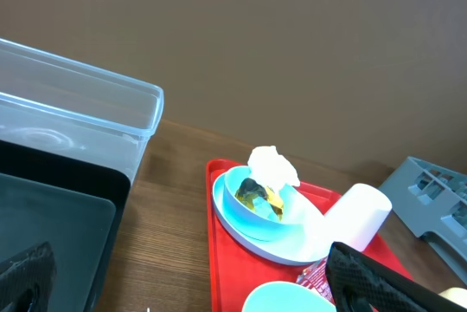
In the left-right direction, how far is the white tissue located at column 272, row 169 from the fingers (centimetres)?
Probably 11.0 cm right.
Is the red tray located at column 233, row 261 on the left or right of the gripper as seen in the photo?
Right.
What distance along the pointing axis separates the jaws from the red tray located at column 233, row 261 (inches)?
Around 6.7 in forward.
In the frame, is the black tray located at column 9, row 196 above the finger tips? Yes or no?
Yes.
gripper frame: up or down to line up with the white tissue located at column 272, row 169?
In the end effector's frame, pointing straight at the white tissue located at column 272, row 169 requires the gripper to move down.
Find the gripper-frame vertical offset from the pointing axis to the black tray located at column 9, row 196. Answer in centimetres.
The up/down move of the end effector in its own frame that lines it up with the black tray located at column 9, row 196 is 9.8 cm down.
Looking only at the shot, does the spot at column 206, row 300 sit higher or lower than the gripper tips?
In the shot, the spot at column 206, row 300 appears lower than the gripper tips.
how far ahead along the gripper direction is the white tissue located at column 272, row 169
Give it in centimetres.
Roughly 27.0 cm ahead of the tips.
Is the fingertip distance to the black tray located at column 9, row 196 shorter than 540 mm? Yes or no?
Yes
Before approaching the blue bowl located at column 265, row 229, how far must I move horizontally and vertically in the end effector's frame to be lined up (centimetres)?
The alignment correction needed for the blue bowl located at column 265, row 229 in the end effector's frame is 8.8 cm right and 15.7 cm down.
